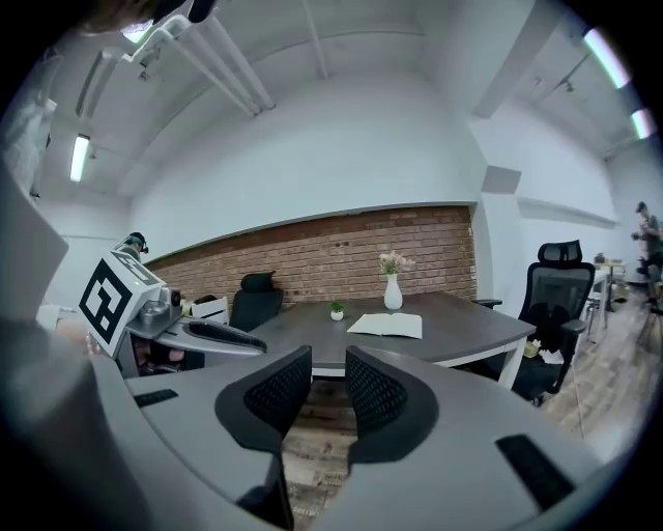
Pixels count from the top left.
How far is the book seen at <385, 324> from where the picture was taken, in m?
The depth is 0.648 metres.

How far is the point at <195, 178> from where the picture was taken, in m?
The depth is 1.375 metres.

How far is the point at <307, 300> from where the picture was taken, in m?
The depth is 1.297 metres.

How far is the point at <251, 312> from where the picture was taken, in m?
The depth is 1.085 metres.

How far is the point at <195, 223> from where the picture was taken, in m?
The depth is 1.380 metres.

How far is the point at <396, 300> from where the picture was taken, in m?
The depth is 0.847 metres.

